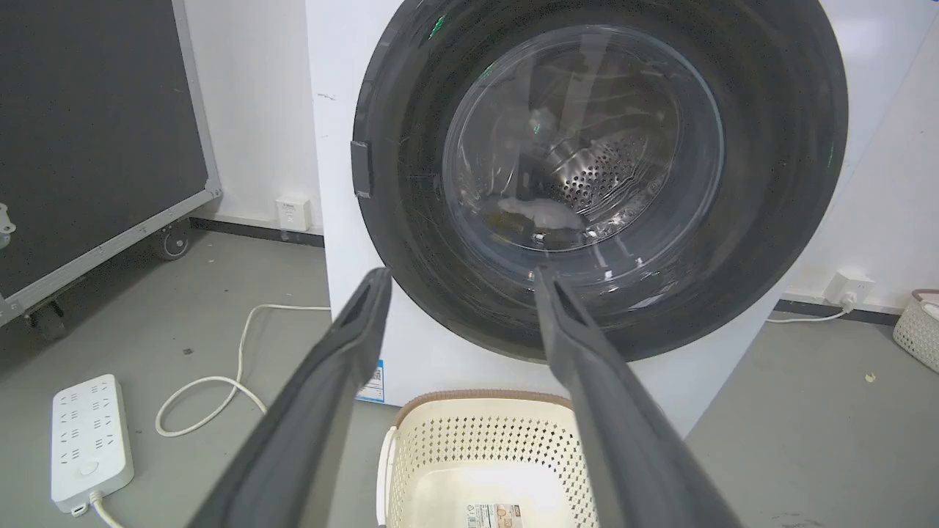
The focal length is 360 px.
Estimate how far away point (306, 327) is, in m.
0.84
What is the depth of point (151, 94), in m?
0.80
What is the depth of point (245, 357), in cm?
74.3
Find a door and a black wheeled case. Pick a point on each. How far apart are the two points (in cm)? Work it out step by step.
Door: pixel (769, 182), depth ≈ 34.2 cm
Black wheeled case: pixel (95, 133), depth ≈ 68.4 cm
Offset in the image plane ≈ 106.3 cm
Depth offset = 68.4 - 34.2 = 34.2 cm
Straight-line distance = sqrt(offset in the image plane^2 + depth offset^2) = sqrt(106.3^2 + 34.2^2) = 111.7 cm
